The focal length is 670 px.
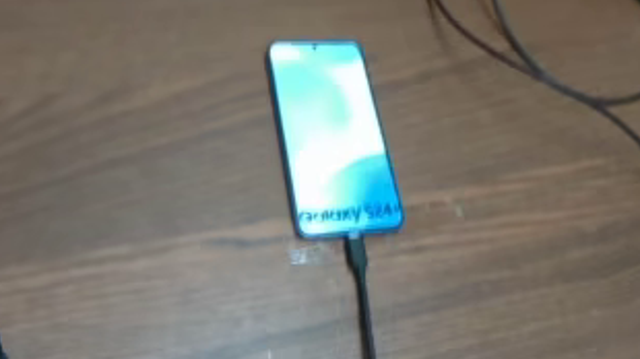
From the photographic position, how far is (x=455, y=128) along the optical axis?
20.39 inches

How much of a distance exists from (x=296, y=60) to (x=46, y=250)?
218mm

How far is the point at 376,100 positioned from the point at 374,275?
0.463 ft

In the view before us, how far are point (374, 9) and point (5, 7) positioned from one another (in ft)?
0.936

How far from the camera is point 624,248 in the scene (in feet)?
1.645

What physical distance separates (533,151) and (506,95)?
0.054 metres

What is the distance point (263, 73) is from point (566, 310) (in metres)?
0.275

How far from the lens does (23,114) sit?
444 mm

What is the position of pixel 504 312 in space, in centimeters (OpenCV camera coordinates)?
(12.4, 8.9, 45.5)

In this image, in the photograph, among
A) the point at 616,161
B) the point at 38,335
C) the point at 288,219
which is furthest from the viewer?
the point at 616,161

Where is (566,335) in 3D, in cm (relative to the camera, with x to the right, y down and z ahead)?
(16.7, 10.5, 45.7)

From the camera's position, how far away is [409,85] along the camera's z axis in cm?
52.8

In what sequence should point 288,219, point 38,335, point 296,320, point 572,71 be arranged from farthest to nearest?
1. point 572,71
2. point 288,219
3. point 296,320
4. point 38,335

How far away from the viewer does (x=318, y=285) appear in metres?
0.435

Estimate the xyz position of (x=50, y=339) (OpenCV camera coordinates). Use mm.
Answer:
(-150, 89, 386)

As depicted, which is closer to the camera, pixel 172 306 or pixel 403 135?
pixel 172 306

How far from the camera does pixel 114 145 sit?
1.470 ft

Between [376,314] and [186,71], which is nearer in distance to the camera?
[376,314]

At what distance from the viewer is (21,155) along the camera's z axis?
431mm

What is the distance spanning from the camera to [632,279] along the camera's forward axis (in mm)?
491

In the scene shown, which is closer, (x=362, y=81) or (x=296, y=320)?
(x=296, y=320)

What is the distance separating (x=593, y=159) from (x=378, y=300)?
0.740ft

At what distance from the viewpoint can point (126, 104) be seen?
1.523 ft
